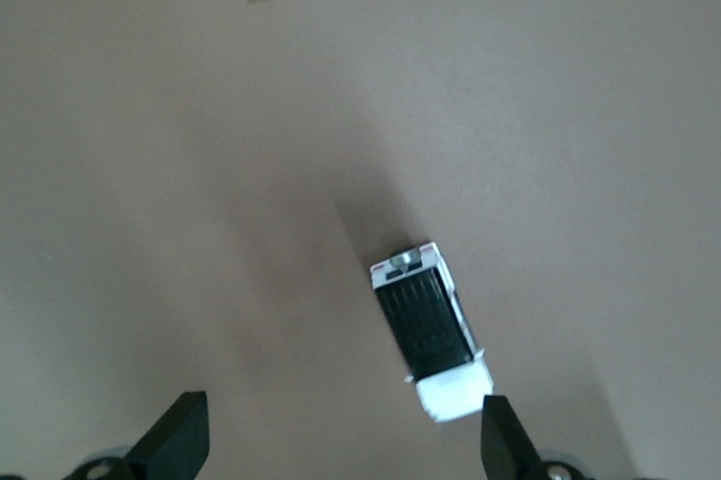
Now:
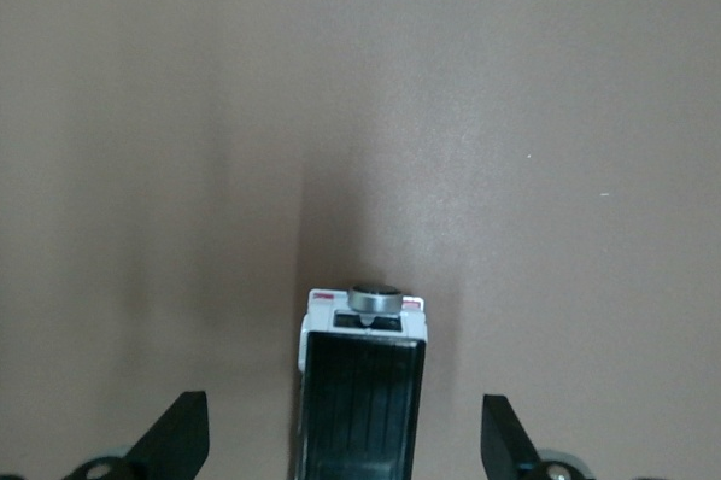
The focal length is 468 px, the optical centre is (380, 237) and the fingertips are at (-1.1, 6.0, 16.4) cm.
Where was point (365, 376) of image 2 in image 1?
[414, 298]
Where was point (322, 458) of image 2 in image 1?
[413, 350]
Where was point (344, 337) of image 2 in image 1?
[393, 283]
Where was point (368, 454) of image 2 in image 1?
[437, 338]
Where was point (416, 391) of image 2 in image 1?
[445, 293]
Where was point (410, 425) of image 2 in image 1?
[451, 313]
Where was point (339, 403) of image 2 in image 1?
[407, 317]
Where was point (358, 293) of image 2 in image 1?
[394, 257]
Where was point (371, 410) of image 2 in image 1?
[426, 313]
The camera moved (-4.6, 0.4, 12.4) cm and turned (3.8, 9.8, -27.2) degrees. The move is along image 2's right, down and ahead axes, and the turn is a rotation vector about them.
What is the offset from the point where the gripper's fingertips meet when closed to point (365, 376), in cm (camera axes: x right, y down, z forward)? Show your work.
Match in image 1: (414, 298)
Lens distortion: small
Without the rotation = (414, 298) rotated by (-3.8, -9.8, 27.2) degrees = (297, 319)
Shift in x = 297 - 365 = -68 px
Pixels from centre = 297 - 380 = -83 px
Depth = (focal length · move right - pixels from centre · move ahead) / shift = (468 · (-4.6) - (-83) · 12.4) / (-68) = (-2152.8 - (-1029.2)) / (-68) = -1123.6 / (-68) = 16.5 cm
Right of the camera = (x - centre x) · depth / focal length = (365 - 380) · 16.5 / 468 = -0.5 cm
Down from the camera = (y - centre y) · depth / focal length = (376 - 237) · 16.5 / 468 = 4.9 cm
From the fingertips = (right, down, depth) - fingertips = (-0.5, 4.9, 16.5) - (-1.1, 6.0, 16.4) = (0.6, -1.1, 0.1) cm
Is that point where the fingertips would close? yes
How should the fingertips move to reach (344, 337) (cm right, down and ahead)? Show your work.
Match in image 1: (393, 283)
Lens distortion: small
Without the rotation = (393, 283) rotated by (-3.8, -9.8, 27.2) degrees = (285, 296)
Shift in x = 285 - 344 = -59 px
Pixels from centre = 285 - 380 = -95 px
Depth = (focal length · move right - pixels from centre · move ahead) / shift = (468 · (-4.6) - (-95) · 12.4) / (-59) = (-2152.8 - (-1178)) / (-59) = -974.8 / (-59) = 16.5 cm
Right of the camera = (x - centre x) · depth / focal length = (344 - 380) · 16.5 / 468 = -1.3 cm
Down from the camera = (y - centre y) · depth / focal length = (337 - 237) · 16.5 / 468 = 3.5 cm
From the fingertips = (right, down, depth) - fingertips = (-1.3, 3.5, 16.5) - (-1.1, 6.0, 16.4) = (-0.2, -2.5, 0.1) cm
Is that point where the fingertips would close? no
